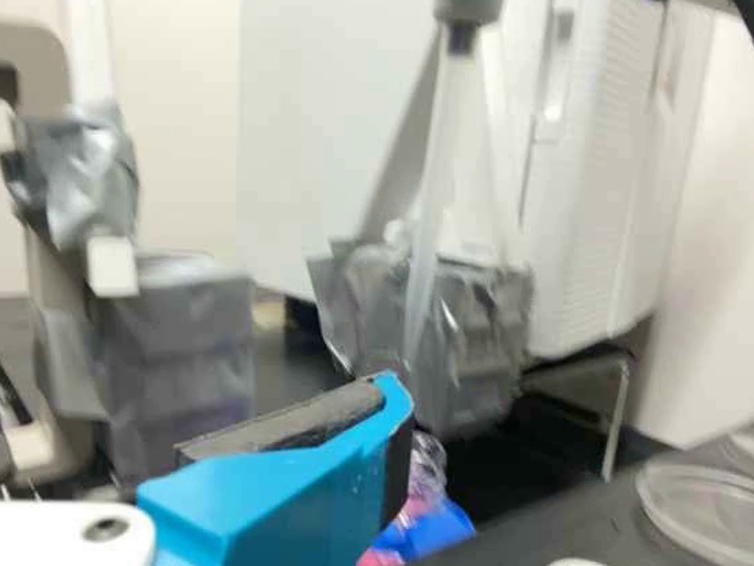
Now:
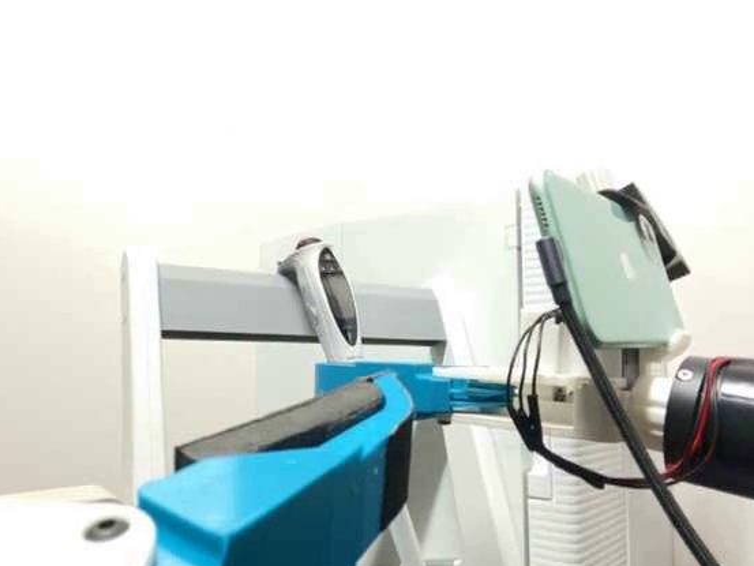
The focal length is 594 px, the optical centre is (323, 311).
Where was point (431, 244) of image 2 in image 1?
out of view
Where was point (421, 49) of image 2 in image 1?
out of view
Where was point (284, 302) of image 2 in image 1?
out of view
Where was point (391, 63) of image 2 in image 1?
out of view
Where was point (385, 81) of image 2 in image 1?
out of view
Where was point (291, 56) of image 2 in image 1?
out of view
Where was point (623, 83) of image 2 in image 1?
out of view
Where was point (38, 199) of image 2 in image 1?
out of view
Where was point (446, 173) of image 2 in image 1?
out of view
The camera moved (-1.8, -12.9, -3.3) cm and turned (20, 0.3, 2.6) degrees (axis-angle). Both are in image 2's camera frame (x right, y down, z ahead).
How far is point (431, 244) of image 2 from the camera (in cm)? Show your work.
Match in image 1: out of view, so can't triangulate
Estimated depth: about 58.9 cm
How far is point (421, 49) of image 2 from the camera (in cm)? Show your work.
Match in image 1: out of view, so can't triangulate
Estimated depth: about 104.6 cm
